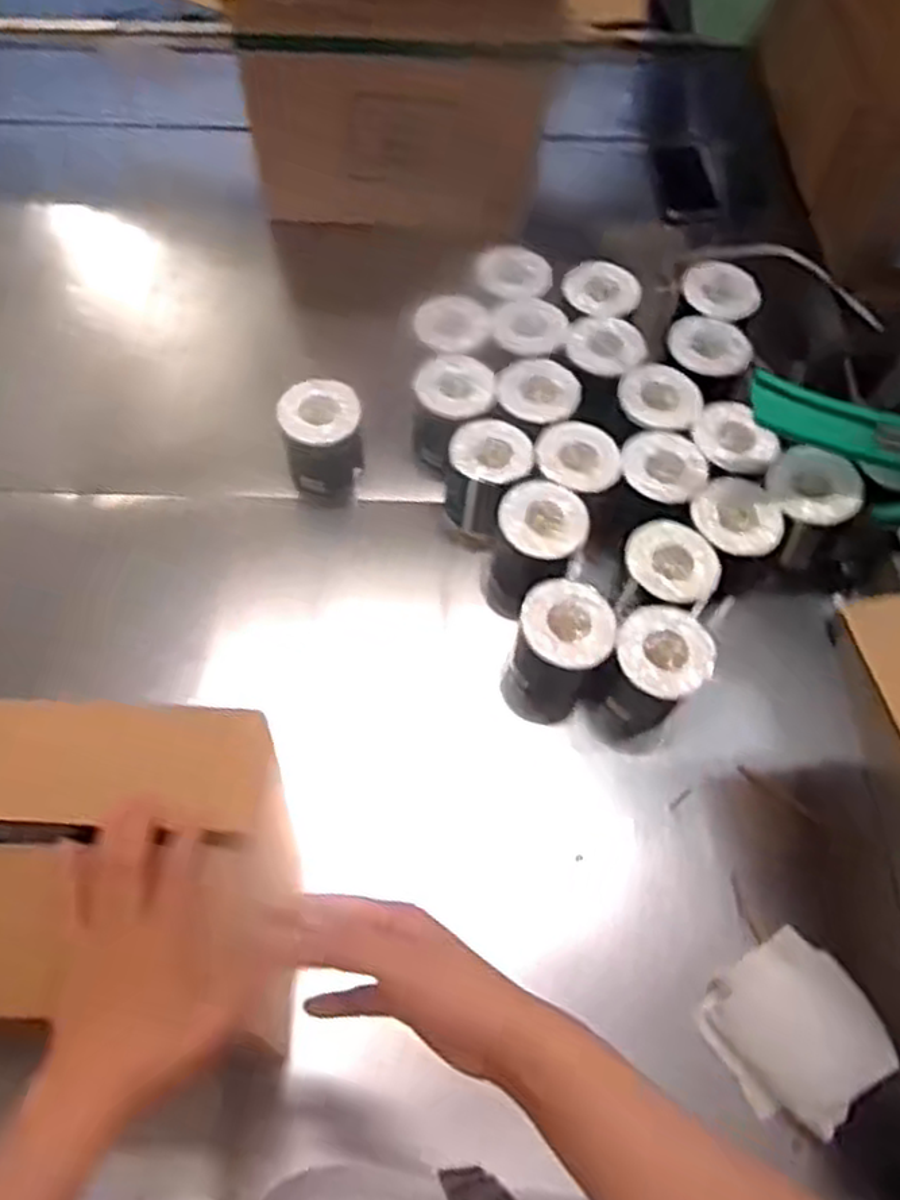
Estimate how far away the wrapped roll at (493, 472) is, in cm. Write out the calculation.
Edges: (484, 417), (484, 543)
True size ≈ 14.6 cm
Size in the image = 543 - 417 = 126 px
Focal length ≈ 900 px
Depth = focal length · true size / size in the image = 900 · 14.6 / 126 = 104.3 cm
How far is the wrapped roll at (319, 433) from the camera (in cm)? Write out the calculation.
Edges: (319, 379), (319, 500)
True size ≈ 14.9 cm
Size in the image = 500 - 379 = 121 px
Depth = focal length · true size / size in the image = 900 · 14.9 / 121 = 110.8 cm
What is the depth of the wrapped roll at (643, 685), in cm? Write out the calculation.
Edges: (590, 727), (698, 619)
True size ≈ 16.1 cm
Size in the image = √((698 - 590)² + (727 - 619)²) = 153 px
Depth = focal length · true size / size in the image = 900 · 16.1 / 153 = 94.7 cm
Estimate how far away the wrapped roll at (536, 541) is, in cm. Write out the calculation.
Edges: (540, 478), (510, 620)
True size ≈ 16.4 cm
Size in the image = √((540 - 510)² + (620 - 478)²) = 145 px
Depth = focal length · true size / size in the image = 900 · 16.4 / 145 = 101.8 cm
